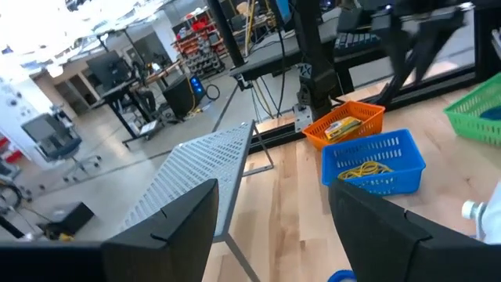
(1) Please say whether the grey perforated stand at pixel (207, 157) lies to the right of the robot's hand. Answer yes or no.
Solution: No
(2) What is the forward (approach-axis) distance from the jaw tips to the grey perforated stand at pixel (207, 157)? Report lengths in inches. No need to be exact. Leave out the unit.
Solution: 14
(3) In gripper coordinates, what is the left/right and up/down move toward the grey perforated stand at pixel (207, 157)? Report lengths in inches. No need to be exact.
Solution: left 4 / down 6
